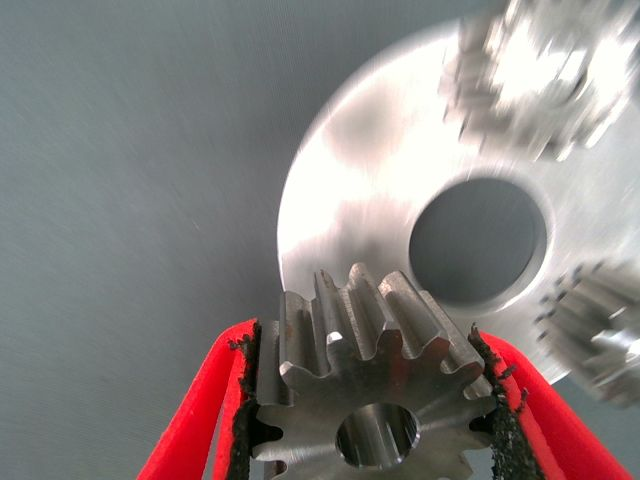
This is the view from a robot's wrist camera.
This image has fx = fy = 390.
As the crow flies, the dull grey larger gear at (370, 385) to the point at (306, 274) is 0.065 m.
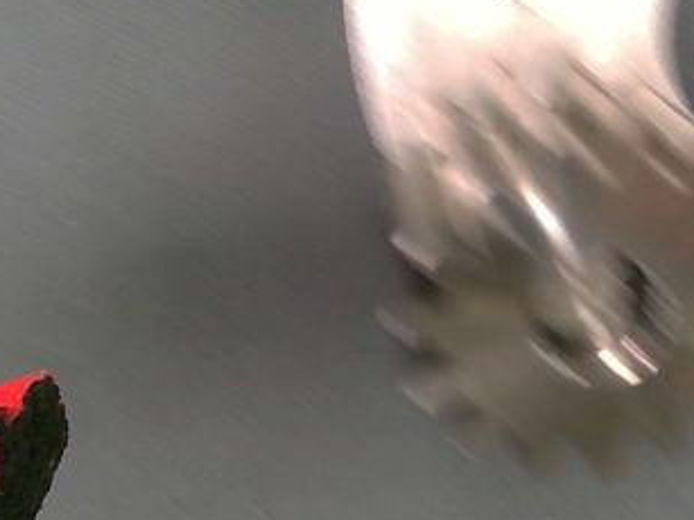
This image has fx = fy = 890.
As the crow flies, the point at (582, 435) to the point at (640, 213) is 0.032 m.
